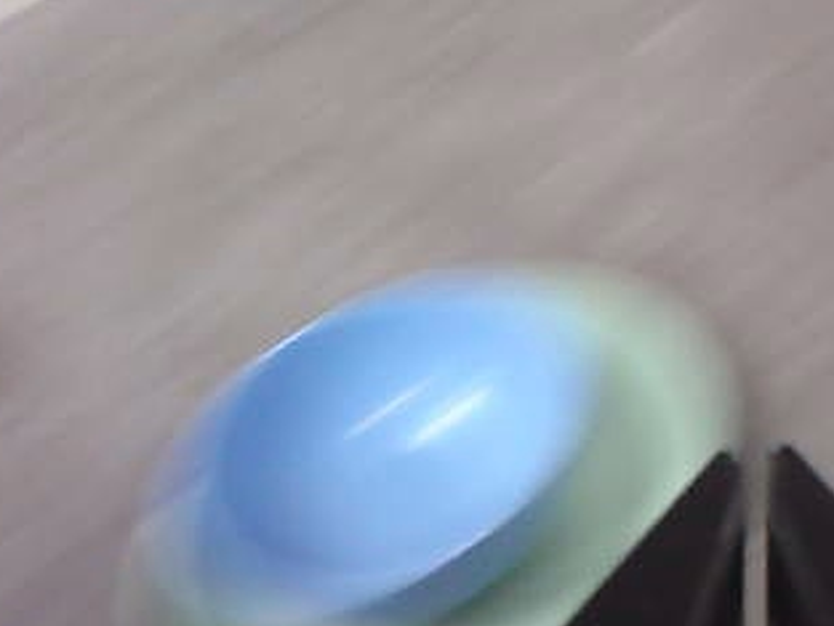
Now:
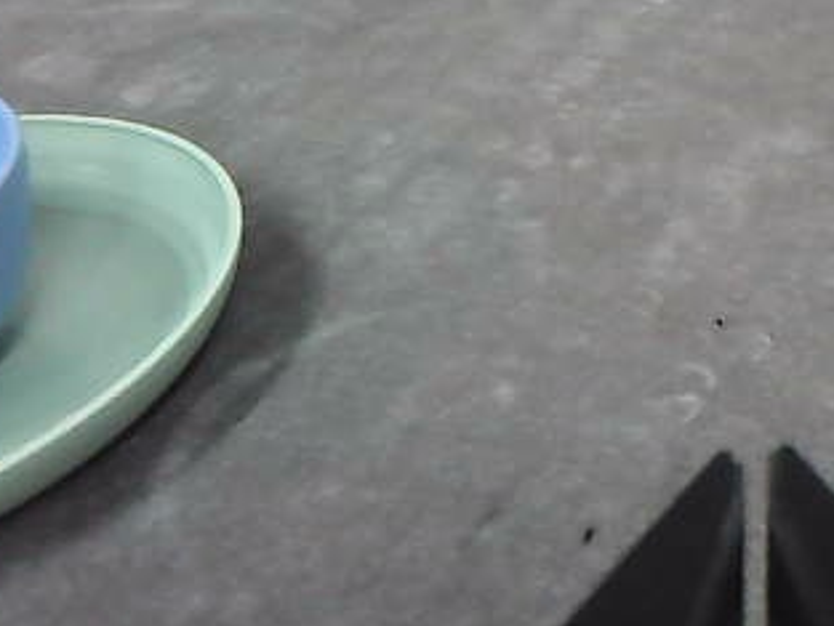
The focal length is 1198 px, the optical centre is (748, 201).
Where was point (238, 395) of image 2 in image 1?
hidden
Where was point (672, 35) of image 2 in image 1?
out of view
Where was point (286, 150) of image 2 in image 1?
[747, 316]
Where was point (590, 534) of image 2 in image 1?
out of view
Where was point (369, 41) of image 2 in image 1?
[808, 190]
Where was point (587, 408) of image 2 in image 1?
out of view
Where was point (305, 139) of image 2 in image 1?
[762, 306]
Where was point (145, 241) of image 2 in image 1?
[649, 404]
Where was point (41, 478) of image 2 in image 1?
out of view
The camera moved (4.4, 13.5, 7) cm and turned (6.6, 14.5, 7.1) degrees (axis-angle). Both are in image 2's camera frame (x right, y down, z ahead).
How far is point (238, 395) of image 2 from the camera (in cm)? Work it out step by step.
In image 1: hidden, so can't triangulate
Depth by eye ~ 31.8 cm
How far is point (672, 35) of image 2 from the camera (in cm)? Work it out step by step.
In image 1: out of view, so can't triangulate
Depth by eye ~ 50.5 cm
